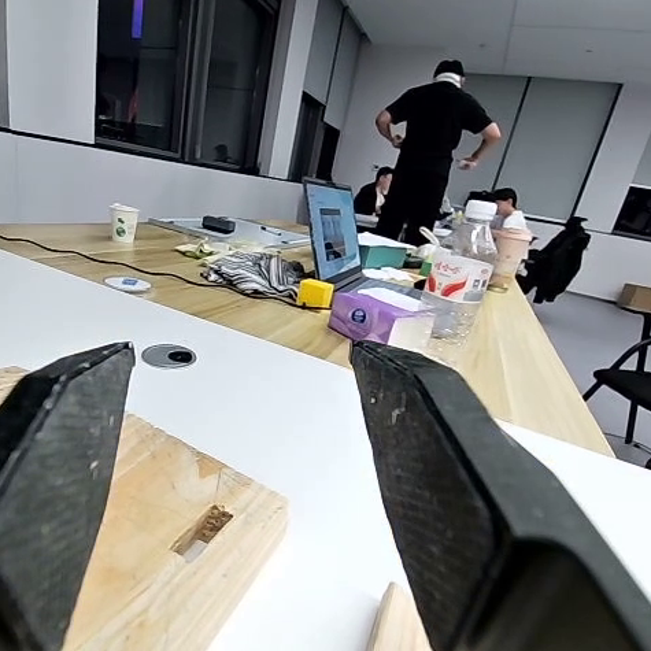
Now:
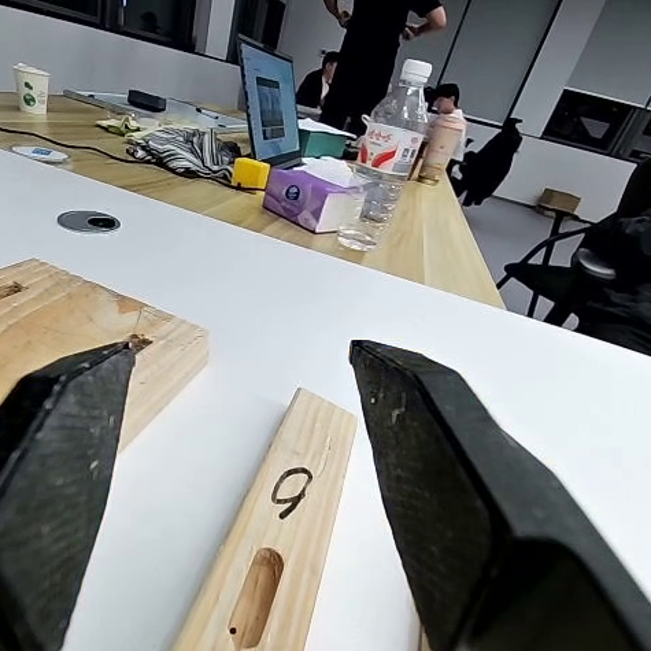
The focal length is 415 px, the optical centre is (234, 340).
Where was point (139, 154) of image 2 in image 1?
[212, 277]
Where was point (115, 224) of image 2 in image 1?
[192, 357]
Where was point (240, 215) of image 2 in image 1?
[307, 337]
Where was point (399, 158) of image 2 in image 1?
[470, 288]
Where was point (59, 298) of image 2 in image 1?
[144, 458]
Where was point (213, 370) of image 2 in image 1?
[292, 539]
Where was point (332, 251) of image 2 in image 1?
hidden
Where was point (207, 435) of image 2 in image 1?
[291, 632]
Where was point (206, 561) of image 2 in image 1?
out of view
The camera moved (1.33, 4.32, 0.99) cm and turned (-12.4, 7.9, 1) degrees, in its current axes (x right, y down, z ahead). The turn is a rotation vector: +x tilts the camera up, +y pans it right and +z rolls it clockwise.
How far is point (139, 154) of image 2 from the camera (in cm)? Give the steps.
In image 1: (212, 277)
Lens distortion: small
With the camera's turn undone = (212, 277) rotated by (12.4, -7.9, -1) degrees = (148, 179)
Disparity in y = 179 − 154 = 25 px
Pixels from centre = 179 − 340 = -161 px
Depth = (focal length × move down − pixels from centre × move ahead) ÷ disparity = (415 × 4.32 − (-161) × 0.99) ÷ 25 = (1792.8 − (-159.39)) ÷ 25 = 1952.19 ÷ 25 = 78.1 cm
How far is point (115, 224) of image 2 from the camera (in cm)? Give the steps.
In image 1: (192, 357)
Lens distortion: small
With the camera's turn undone = (192, 357) rotated by (12.4, -7.9, -1) degrees = (131, 267)
Disparity in y = 267 − 224 = 43 px
Pixels from centre = 267 − 340 = -73 px
Depth = (focal length × move down − pixels from centre × move ahead) ÷ disparity = (415 × 4.32 − (-73) × 0.99) ÷ 43 = (1792.8 − (-72.27)) ÷ 43 = 1865.07 ÷ 43 = 43.4 cm
